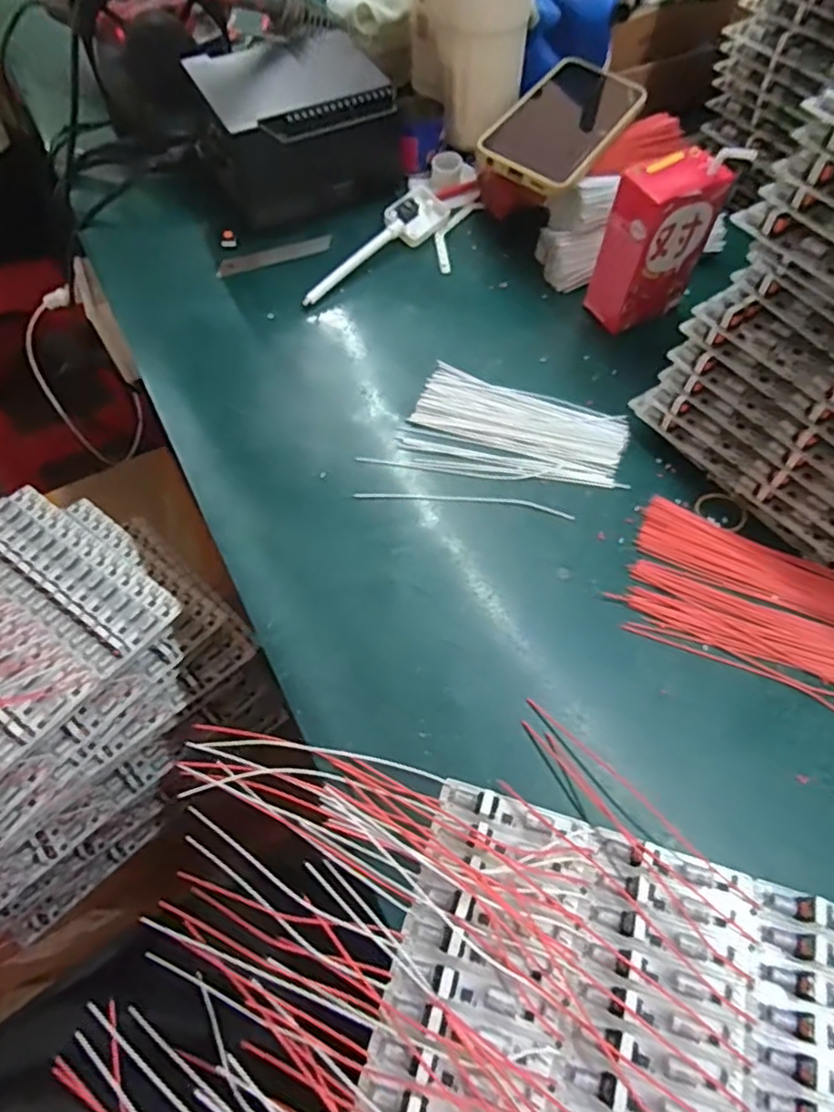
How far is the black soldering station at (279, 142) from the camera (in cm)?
50.9
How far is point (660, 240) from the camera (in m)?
0.432
